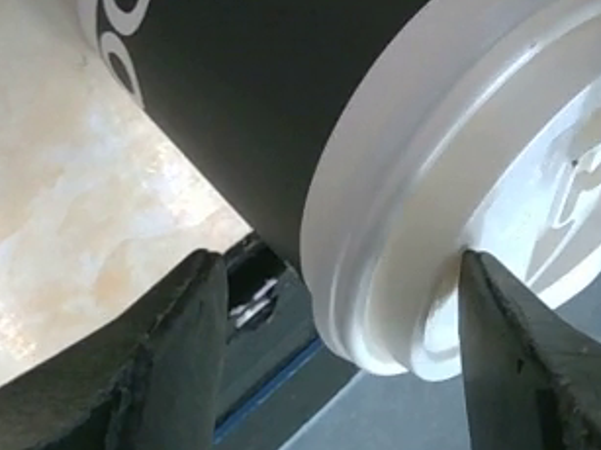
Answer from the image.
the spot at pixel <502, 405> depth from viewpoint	107 mm
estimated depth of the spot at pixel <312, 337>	392 mm
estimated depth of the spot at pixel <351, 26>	136 mm
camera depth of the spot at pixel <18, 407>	84 mm
